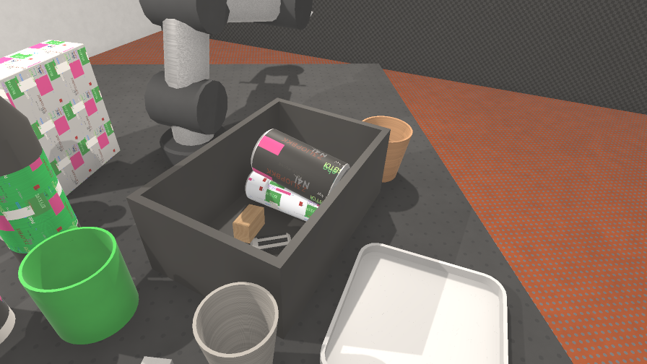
Could you estimate how far the can at (297, 165) is from the camera in centimetres?
Answer:
About 47.5 cm.
Which is at a greater distance from the camera, the spot at (10, 100) or the spot at (254, 276)?
Answer:
The spot at (10, 100).
Is the spot at (326, 86) nearer the camera than the mug at (85, 300), or is it the reverse?
Answer:
The mug at (85, 300).
Give an estimate of the distance between the spot at (326, 86) and the can at (297, 165). (in centimetres)
Answer:
About 54.2 cm.
How far is the screwdriver at (271, 242) from me, looking through this camera in centimetres?
Answer:
About 49.8 cm.
Distance of the screwdriver at (271, 242) relative to the mug at (85, 300) in centimetres?
Answer:
About 21.4 cm.
Checking: how far is the spot at (237, 336) from the spot at (285, 193) in centimetres?
Answer:
About 21.3 cm.
How far apart are the block at (248, 223) and the spot at (254, 276) in real space, point to point in centimetres?
Answer:
About 12.1 cm.
